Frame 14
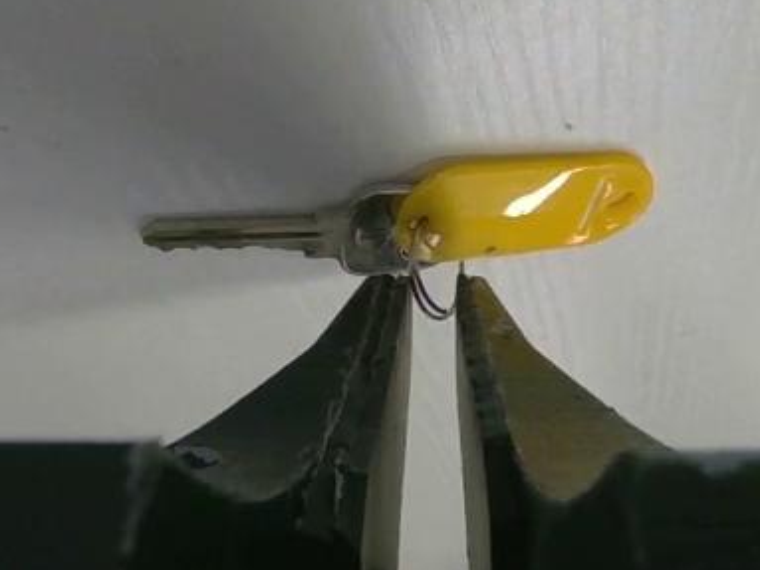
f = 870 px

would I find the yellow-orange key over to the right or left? right
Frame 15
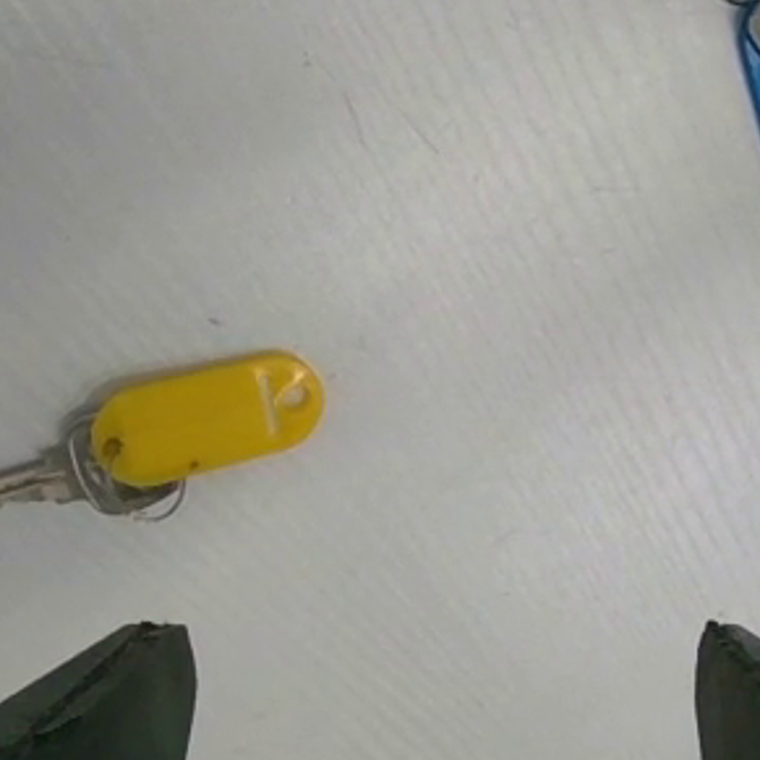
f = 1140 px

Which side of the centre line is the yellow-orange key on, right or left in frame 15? left
